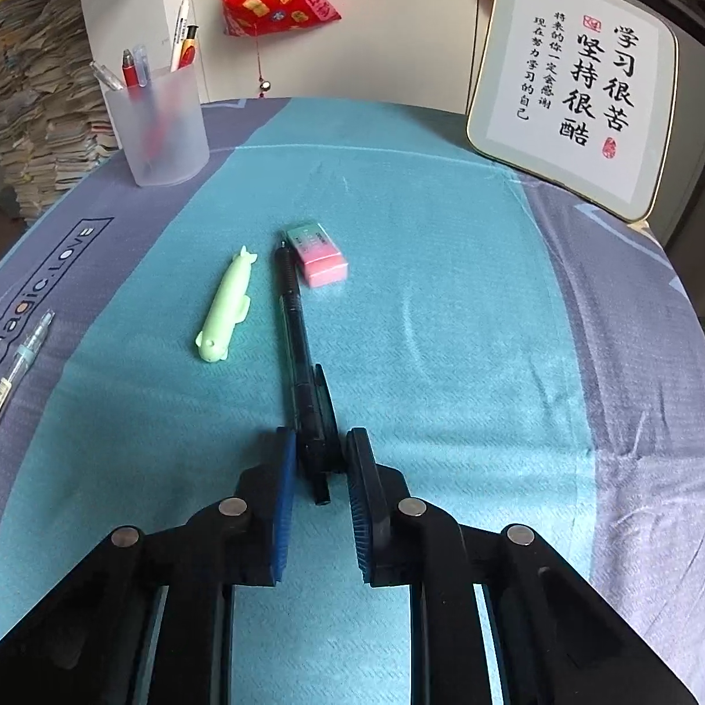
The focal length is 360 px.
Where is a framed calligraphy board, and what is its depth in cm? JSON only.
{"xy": [575, 93], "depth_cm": 19.3}
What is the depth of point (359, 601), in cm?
9.4
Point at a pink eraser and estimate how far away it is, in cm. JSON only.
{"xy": [319, 254], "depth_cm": 17.5}
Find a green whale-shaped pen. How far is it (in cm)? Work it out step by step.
Location: (226, 312)
Edges: (213, 299), (247, 313)
Size in the image = √((247 - 213)² + (313 - 299)²) = 37 px
Actual size ≈ 1.7 cm
Distance from the camera = focal length · actual size / size in the image = 360 · 1.7 / 37 = 16.5 cm
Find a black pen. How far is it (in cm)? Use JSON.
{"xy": [297, 332], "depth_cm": 15.3}
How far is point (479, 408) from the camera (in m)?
0.133
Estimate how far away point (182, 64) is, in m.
0.199
